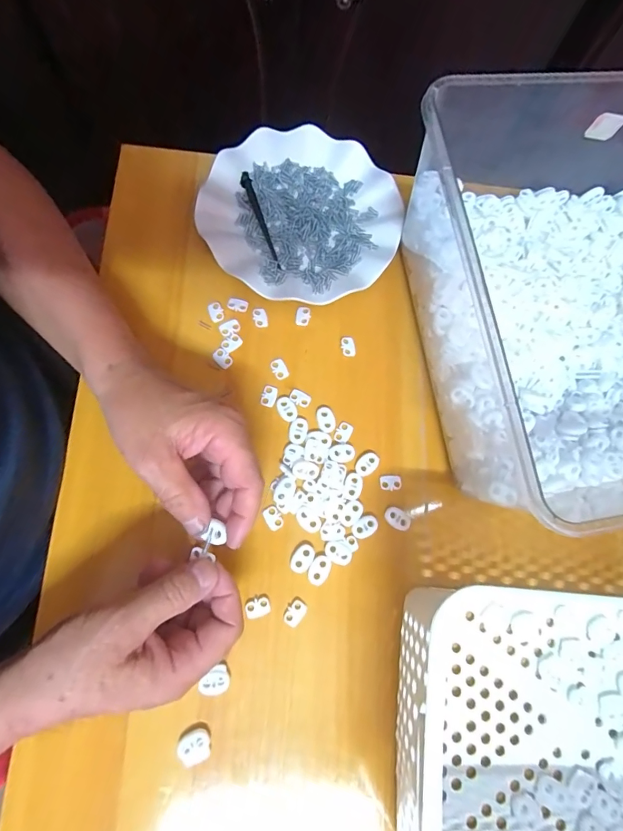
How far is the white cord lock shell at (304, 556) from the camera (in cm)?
33.1
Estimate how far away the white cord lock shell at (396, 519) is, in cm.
34.6
